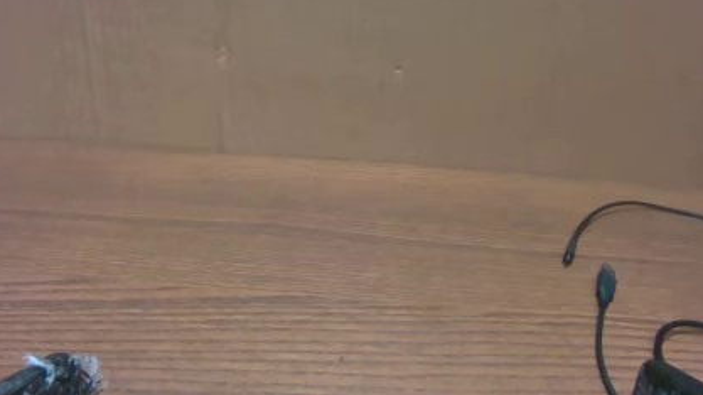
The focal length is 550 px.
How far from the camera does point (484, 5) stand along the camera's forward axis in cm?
55.3

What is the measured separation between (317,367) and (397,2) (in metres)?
0.380

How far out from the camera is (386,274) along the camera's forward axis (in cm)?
44.0

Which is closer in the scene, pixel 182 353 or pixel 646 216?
pixel 182 353

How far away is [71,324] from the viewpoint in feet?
1.221

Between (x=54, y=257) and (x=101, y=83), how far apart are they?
25.5 cm

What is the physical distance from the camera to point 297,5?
56.8 cm

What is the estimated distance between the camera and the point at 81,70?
61.5 centimetres

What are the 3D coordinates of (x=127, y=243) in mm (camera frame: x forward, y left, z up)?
(463, 187, -39)

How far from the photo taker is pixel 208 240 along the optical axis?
1.554 feet

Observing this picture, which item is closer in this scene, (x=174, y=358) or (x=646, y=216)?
(x=174, y=358)

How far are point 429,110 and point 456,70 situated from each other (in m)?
0.053

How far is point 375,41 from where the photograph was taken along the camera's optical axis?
22.77 inches

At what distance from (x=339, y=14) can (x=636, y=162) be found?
0.373 meters

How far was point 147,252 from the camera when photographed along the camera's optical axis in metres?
0.454

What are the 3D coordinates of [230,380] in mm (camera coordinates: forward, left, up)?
(335, 73, -110)

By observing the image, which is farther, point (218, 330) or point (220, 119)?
point (220, 119)
